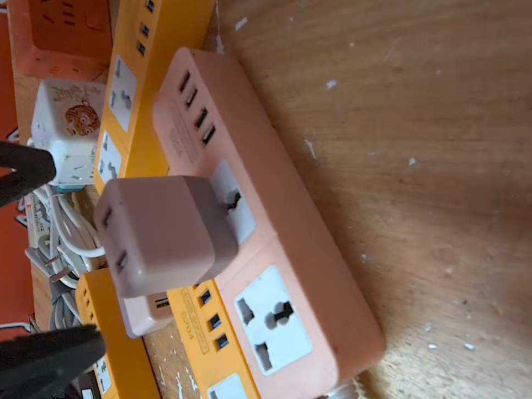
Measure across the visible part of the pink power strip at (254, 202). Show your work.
Real span ≈ 14.9 cm
Opposite edges: (192, 50), (332, 390)
Span in the image = √((332 - 192)² + (390 - 50)²) = 368 px
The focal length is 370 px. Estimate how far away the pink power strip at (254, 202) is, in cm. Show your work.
Depth = focal length × real span / span in the image = 370 × 14.9 / 368 = 15.0 cm
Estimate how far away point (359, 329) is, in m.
0.14
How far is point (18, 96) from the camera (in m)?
0.58
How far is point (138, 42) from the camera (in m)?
0.21
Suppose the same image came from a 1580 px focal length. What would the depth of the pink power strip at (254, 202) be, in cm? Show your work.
Depth = focal length × real span / span in the image = 1580 × 14.9 / 368 = 64.0 cm
